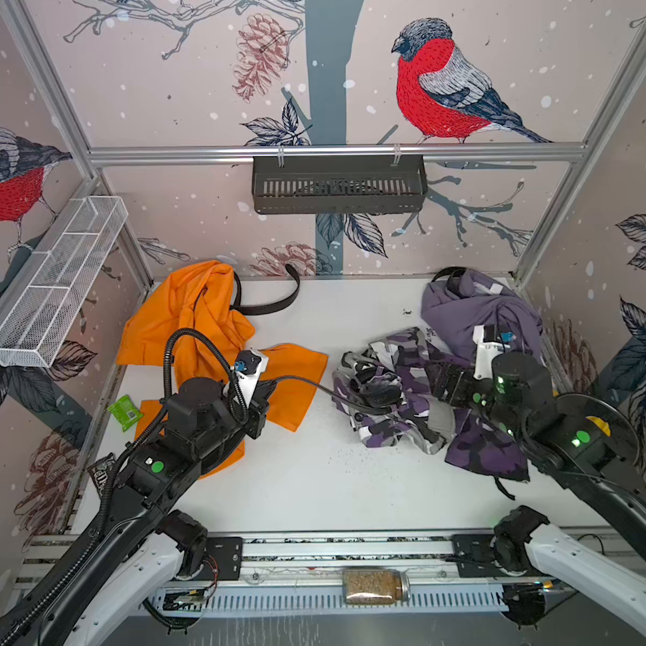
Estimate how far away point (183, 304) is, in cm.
98.9
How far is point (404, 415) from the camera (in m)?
0.793
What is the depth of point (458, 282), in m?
1.169
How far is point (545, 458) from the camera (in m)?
0.489
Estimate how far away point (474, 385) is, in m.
0.627
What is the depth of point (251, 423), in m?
0.644
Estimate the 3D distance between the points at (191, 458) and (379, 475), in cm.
45.8
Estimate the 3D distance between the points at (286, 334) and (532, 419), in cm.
68.4
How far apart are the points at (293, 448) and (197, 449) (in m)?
0.371
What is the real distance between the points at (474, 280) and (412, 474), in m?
0.619
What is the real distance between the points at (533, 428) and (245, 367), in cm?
41.1
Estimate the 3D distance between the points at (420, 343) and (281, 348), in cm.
35.9
